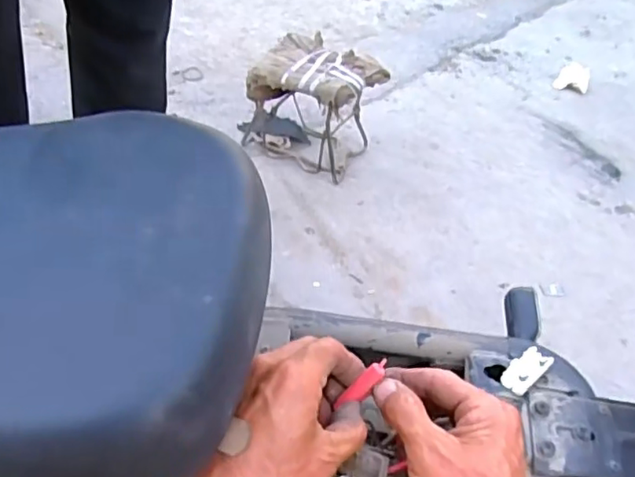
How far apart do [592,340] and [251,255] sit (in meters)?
1.009

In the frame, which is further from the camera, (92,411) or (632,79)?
(632,79)

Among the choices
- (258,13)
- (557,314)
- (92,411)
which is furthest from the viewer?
(258,13)

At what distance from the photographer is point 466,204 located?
1.358 m

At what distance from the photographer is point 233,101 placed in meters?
1.584

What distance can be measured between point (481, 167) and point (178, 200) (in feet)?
4.023

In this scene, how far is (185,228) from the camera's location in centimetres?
31.2

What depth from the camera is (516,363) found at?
0.464m

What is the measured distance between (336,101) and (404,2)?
0.976 m

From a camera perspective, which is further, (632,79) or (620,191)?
(632,79)

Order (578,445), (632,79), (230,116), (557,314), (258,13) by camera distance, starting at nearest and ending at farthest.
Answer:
(578,445) → (557,314) → (230,116) → (632,79) → (258,13)

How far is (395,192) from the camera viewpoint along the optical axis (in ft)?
4.473

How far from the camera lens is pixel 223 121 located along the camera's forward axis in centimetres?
152.0

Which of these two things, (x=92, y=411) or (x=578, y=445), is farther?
(x=578, y=445)

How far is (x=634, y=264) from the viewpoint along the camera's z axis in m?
1.291

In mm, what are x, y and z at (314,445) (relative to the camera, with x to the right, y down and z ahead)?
(-2, 119, 345)

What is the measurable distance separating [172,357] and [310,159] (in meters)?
1.156

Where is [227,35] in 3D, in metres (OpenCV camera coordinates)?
(-0.272, -0.611, 1.810)

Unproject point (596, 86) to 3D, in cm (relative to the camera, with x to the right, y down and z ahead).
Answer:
(79.6, -43.2, 171.3)

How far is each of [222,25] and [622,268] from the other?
130.9 centimetres

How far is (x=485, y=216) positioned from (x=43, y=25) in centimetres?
134.7

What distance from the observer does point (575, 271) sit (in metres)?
1.266

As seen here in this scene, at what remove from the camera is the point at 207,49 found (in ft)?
5.736
